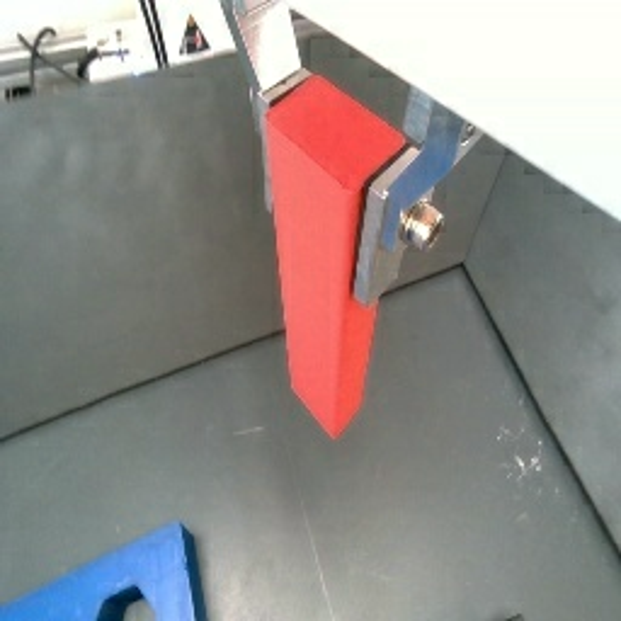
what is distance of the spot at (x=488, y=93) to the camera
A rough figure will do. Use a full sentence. The spot at (x=488, y=93) appears at a camera distance of 7 cm.
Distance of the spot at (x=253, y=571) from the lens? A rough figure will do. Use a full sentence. The spot at (x=253, y=571) has a depth from the camera of 32 cm.
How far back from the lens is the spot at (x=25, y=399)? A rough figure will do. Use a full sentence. The camera sees the spot at (x=25, y=399) at a depth of 35 cm.
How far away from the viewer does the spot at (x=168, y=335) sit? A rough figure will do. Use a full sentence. The camera is separated from the spot at (x=168, y=335) by 37 cm.
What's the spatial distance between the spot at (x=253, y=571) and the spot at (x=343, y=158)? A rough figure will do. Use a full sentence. The actual distance between the spot at (x=253, y=571) and the spot at (x=343, y=158) is close to 28 cm.
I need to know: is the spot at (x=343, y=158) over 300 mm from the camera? No.
